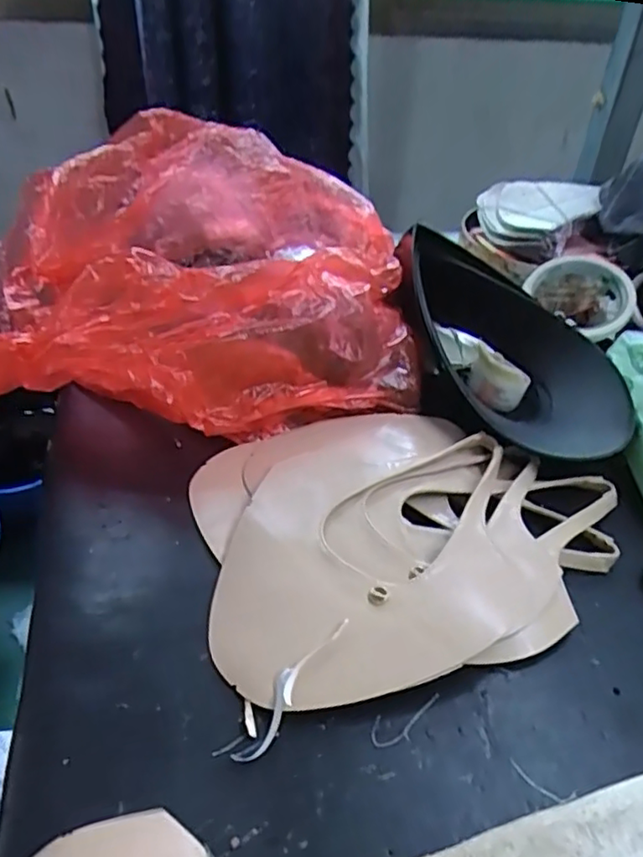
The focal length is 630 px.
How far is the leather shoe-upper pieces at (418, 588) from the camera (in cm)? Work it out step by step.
Endpoints: (214, 588), (613, 507)
Actual size ≈ 25.3 cm
Size in the image = sqrt((613 - 214)^2 + (588 - 507)^2) = 407 px
Depth = focal length * actual size / size in the image = 630 * 25.3 / 407 = 39.2 cm
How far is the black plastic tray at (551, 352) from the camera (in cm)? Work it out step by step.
Endpoints: (400, 291), (629, 443)
Actual size ≈ 21.3 cm
Size in the image = sqrt((629 - 400)^2 + (443 - 291)^2) = 275 px
Depth = focal length * actual size / size in the image = 630 * 21.3 / 275 = 48.8 cm
